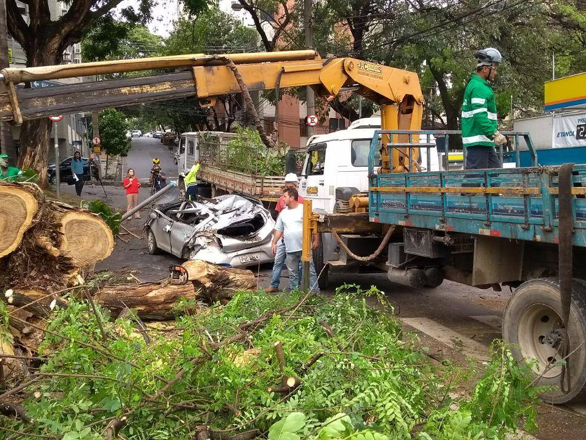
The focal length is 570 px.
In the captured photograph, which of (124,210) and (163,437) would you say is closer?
(163,437)

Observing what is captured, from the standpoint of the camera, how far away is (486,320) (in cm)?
740

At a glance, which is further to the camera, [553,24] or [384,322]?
[553,24]

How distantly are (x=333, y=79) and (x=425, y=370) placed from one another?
16.0 feet

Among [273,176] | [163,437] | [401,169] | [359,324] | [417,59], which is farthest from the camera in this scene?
[417,59]

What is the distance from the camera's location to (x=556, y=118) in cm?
1538

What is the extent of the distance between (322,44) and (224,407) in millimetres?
20239

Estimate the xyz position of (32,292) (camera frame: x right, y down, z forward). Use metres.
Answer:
(-2.45, 0.68, 5.30)

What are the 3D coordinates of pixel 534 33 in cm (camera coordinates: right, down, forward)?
(864, -666, 2093)

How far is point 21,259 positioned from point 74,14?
41.8 ft

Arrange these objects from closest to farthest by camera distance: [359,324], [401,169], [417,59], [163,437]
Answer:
1. [163,437]
2. [359,324]
3. [401,169]
4. [417,59]

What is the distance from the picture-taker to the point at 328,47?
852 inches

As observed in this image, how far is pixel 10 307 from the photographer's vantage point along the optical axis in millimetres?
4498

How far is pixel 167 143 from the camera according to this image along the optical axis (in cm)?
6171

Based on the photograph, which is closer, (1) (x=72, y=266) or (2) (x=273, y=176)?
(1) (x=72, y=266)

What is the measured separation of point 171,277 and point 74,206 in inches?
56.2

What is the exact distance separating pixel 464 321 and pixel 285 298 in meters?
3.38

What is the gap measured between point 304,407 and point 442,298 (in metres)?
6.32

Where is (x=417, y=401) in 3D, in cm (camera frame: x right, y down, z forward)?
(64, 94, 299)

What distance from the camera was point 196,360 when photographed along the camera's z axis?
290 centimetres

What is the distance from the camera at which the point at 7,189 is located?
5.13m

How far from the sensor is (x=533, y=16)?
20.3 meters

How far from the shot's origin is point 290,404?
8.85 ft
